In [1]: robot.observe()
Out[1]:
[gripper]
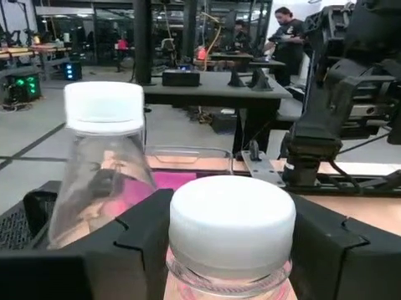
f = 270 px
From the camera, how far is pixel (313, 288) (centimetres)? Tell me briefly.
It's 7.2 cm away.

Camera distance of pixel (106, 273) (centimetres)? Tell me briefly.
Roughly 5.4 cm from the viewpoint.

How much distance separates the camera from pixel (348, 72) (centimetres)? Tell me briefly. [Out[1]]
Pixel (348, 72) sits about 19.9 cm away.

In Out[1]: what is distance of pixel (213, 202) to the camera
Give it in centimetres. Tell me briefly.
8.6 cm, roughly.

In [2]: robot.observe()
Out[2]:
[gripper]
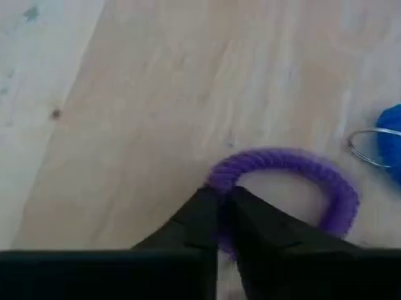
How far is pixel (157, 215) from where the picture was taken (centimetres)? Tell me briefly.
Pixel (157, 215) sits about 10.3 cm away.

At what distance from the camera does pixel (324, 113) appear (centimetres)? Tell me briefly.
I'd estimate 11.4 cm.

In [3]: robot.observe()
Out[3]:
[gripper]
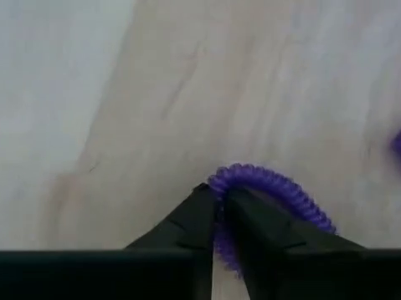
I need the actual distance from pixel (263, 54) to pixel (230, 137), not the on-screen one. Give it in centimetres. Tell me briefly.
Looks like 4.0 cm.

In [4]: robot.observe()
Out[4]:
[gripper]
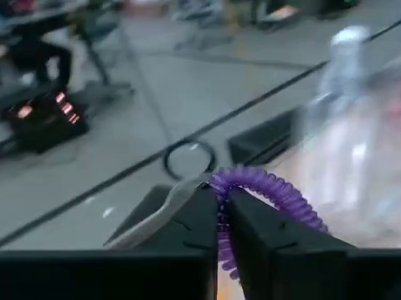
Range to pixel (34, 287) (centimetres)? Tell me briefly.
3.8 cm or so.

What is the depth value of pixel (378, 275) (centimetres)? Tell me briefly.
The depth is 3.4 cm.

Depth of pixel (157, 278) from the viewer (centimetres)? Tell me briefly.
Roughly 3.7 cm.

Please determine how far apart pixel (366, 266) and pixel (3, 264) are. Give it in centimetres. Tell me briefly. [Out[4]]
Somewhere around 4.9 cm.

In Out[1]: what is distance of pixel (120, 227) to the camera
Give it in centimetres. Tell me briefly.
About 7.3 cm.

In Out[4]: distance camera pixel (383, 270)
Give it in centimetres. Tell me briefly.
Depth: 3.3 cm.

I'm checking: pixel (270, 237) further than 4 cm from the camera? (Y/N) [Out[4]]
Y.

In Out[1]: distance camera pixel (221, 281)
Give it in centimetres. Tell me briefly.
7.8 cm or so.

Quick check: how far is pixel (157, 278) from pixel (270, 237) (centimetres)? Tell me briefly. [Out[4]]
About 3.5 cm.

